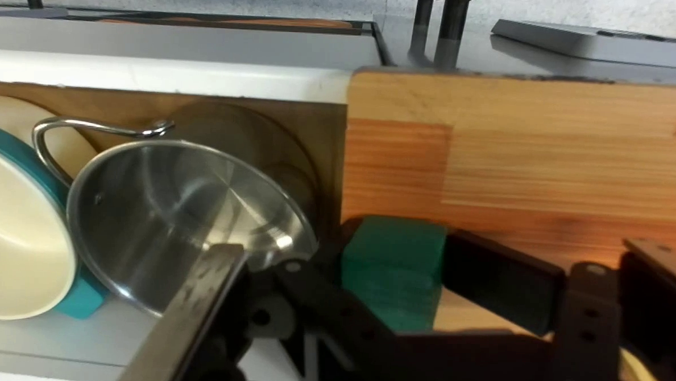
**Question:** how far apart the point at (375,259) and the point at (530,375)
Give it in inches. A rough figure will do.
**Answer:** 2 in

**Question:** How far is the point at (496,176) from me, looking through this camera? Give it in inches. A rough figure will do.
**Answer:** 6 in

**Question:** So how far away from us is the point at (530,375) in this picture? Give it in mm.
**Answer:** 82 mm

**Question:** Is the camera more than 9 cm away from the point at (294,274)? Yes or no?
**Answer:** yes

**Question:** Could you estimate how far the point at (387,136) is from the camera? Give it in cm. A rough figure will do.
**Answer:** 14 cm

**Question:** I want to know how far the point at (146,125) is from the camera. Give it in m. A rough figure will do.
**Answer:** 0.24 m

